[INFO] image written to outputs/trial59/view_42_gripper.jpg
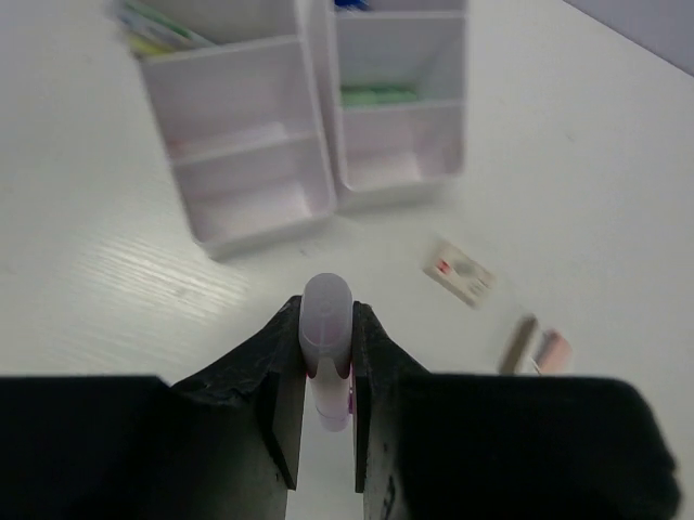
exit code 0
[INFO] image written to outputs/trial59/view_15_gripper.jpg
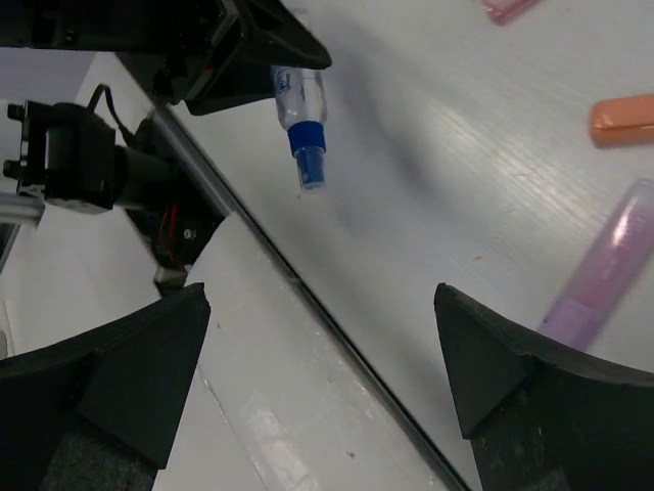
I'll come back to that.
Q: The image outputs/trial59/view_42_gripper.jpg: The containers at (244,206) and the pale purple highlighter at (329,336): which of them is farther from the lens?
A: Of the containers at (244,206) and the pale purple highlighter at (329,336), the one sitting further away is the containers.
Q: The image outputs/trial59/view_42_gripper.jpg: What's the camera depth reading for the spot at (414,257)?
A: The distance between the camera and the spot at (414,257) comes out to 14.5 in.
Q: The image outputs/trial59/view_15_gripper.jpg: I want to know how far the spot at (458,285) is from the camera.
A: The spot at (458,285) appears at a camera distance of 10.4 in.
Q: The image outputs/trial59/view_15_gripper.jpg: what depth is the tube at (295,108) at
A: From where the picture was taken, the tube at (295,108) is about 9.6 in away.
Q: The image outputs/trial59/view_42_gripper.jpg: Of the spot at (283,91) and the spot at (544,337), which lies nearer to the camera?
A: Of the spot at (283,91) and the spot at (544,337), nearest the camera position is the spot at (283,91).
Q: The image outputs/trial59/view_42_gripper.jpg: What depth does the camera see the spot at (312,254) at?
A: The range from the camera to the spot at (312,254) is 13.7 in.
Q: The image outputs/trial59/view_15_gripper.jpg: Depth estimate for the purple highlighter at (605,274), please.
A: The camera sees the purple highlighter at (605,274) at a depth of 8.3 in.
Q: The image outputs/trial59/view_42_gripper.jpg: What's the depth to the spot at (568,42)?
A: The spot at (568,42) is at a depth of 17.5 in.
